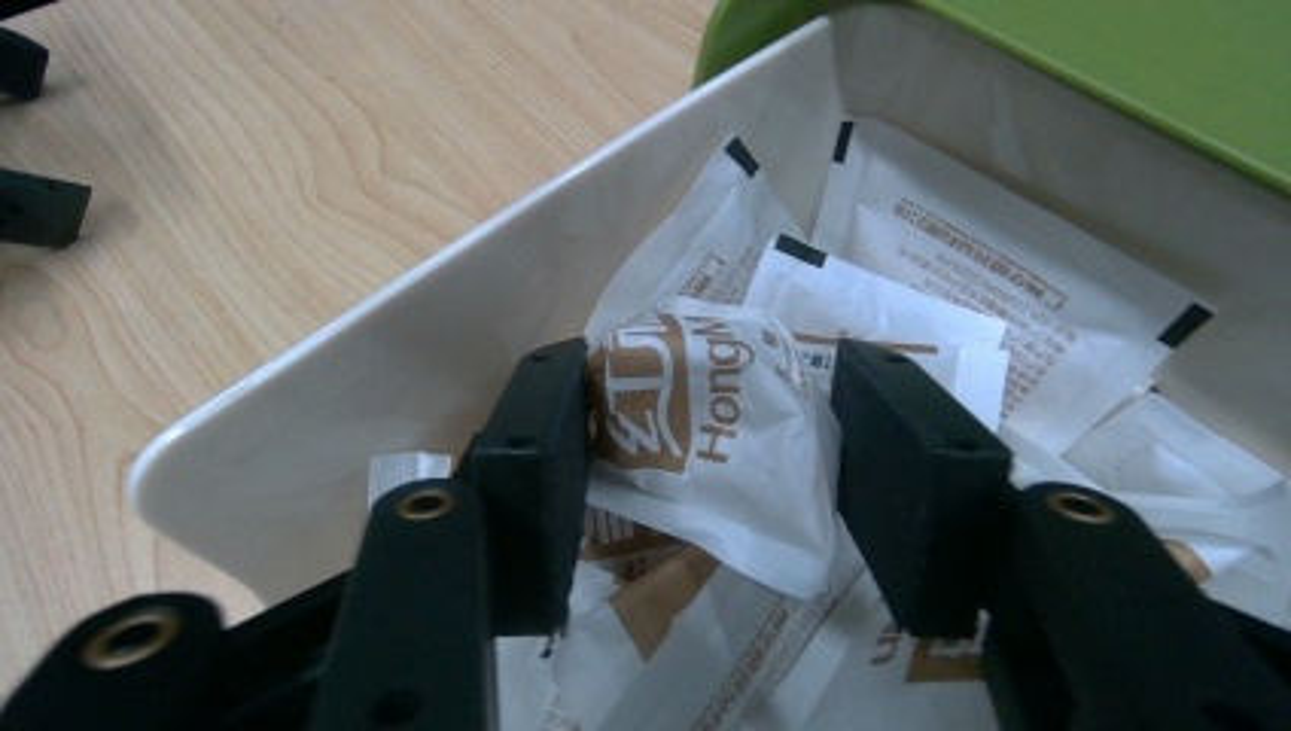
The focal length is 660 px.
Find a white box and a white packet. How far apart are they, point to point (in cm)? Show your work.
White box: pixel (248, 479), depth ≈ 8.2 cm
White packet: pixel (927, 220), depth ≈ 12.9 cm
Gap across the image ≈ 11.3 cm
Depth gap = 12.9 − 8.2 = 4.7 cm
Distance = √(gap across the image² + depth gap²) = √(11.3² + 4.7²) = 12.2 cm
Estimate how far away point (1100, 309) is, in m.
0.112
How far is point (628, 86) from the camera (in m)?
0.280
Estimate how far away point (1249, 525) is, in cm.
10.7
